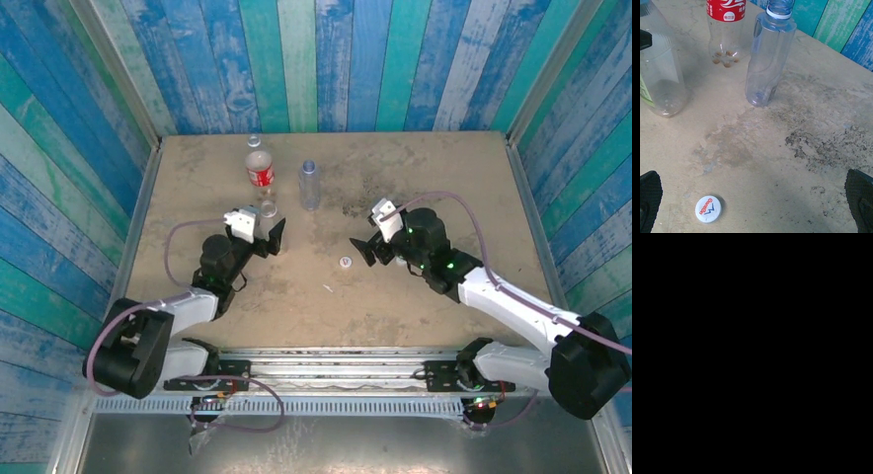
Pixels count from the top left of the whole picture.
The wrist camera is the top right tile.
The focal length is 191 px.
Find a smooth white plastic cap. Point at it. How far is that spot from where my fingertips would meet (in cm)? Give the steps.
Where the fingertips would meet: at (753, 180), depth ≈ 9.6 cm
Smooth white plastic cap: at (709, 209), depth ≈ 23.6 cm
Forward = object depth − fingertip depth = 23.6 − 9.6 = 14.0 cm
Right of the fingertips ≈ -5.3 cm
Down from the fingertips ≈ 8.5 cm
Distance = √(forward² + right² + down²) = √(14.0² + (-5.3)² + 8.5²) = 17.2 cm
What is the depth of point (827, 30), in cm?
52.0
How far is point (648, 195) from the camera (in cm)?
8.5
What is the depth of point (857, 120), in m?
0.368
